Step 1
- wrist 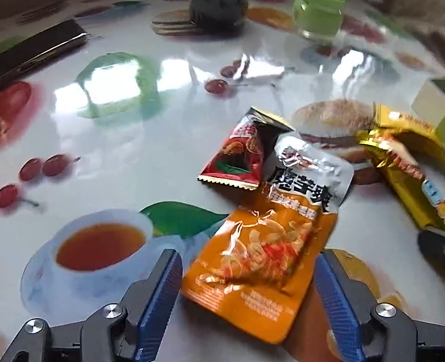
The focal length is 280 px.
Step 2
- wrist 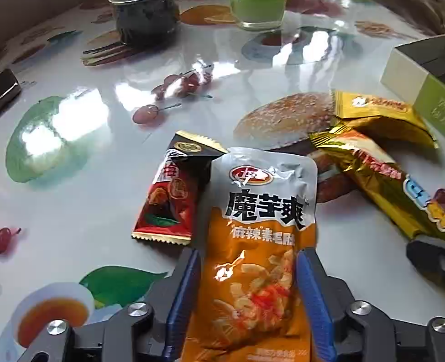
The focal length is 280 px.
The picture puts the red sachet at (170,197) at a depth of 12.6cm.
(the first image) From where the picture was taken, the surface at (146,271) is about 13.0cm away.
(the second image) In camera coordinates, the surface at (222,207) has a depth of 13.8cm.
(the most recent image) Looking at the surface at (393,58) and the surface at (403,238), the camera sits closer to the surface at (403,238).
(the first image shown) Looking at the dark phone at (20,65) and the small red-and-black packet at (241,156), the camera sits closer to the small red-and-black packet.
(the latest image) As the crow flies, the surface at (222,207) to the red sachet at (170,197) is 2.7cm.
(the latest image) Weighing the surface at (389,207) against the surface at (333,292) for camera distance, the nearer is the surface at (333,292).
